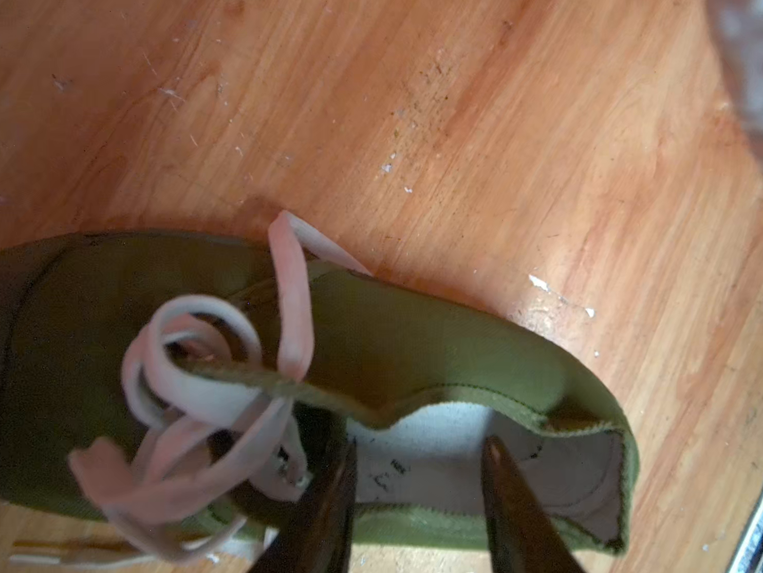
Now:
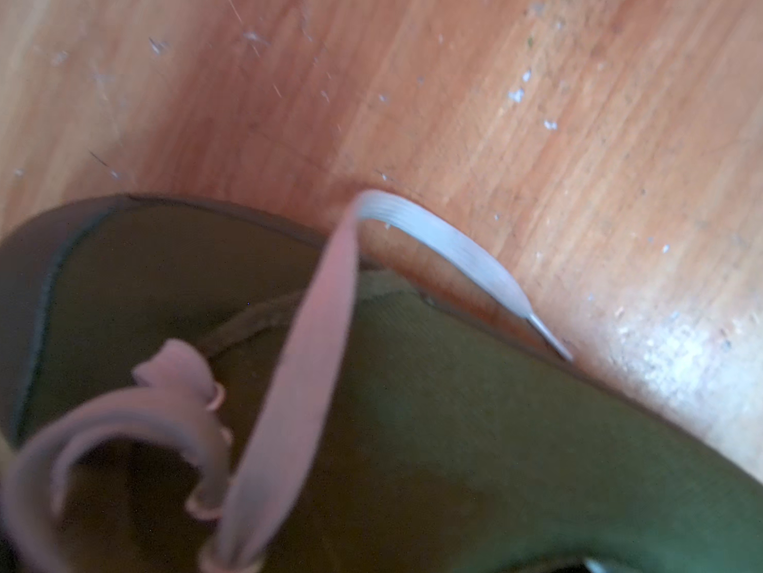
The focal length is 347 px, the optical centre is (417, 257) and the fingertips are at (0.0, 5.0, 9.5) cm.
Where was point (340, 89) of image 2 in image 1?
[252, 147]
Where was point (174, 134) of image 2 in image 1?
[80, 166]
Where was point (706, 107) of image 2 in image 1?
[495, 188]
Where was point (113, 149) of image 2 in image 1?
[0, 173]
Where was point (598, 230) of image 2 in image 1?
[437, 260]
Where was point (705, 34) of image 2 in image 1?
[494, 145]
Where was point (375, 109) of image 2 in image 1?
[282, 165]
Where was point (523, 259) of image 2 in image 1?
[391, 278]
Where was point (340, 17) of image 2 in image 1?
[253, 92]
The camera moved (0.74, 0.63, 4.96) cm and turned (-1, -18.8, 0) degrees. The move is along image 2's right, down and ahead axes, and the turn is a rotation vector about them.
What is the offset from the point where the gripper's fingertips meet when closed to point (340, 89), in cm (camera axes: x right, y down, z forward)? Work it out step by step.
In image 1: (252, 147)
Lens distortion: small
Corrected for the turn = (252, 147) rotated by (1, 18.8, 0) degrees = (376, 151)
Shift in y = 151 - 89 = 62 px
Pixels from centre = 151 - 257 = -106 px
Depth = (focal length × move down - pixels from centre × move ahead) / shift = (347 × 0.63 - (-106) × 4.96) / 62 = (218.61 - (-525.76)) / 62 = 744.37 / 62 = 12.0 cm
Right of the camera ≈ -2.7 cm
Down from the camera ≈ -5.5 cm
Offset = (right, down, depth) - fingertips = (-2.7, -5.5, 12.0) - (0.0, 5.0, 9.5) = (-2.7, -10.5, 2.5) cm
Would closing now pinch that exact spot? no
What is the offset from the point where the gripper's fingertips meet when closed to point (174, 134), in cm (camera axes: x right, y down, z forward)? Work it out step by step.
In image 1: (80, 166)
Lens distortion: small
Corrected for the turn = (80, 166) rotated by (1, 18.8, 0) degrees = (252, 179)
Shift in x = 252 - 174 = 78 px
Pixels from centre = 252 - 417 = -165 px
Depth = (focal length × move right - pixels from centre × move ahead) / shift = (347 × 0.74 - (-165) × 4.96) / 78 = (256.78 - (-818.4)) / 78 = 1075.18 / 78 = 13.8 cm
Right of the camera ≈ -9.7 cm
Down from the camera ≈ -4.6 cm
Offset = (right, down, depth) - fingertips = (-9.7, -4.6, 13.8) - (0.0, 5.0, 9.5) = (-9.7, -9.6, 4.3) cm
Would closing now pinch that exact spot? no
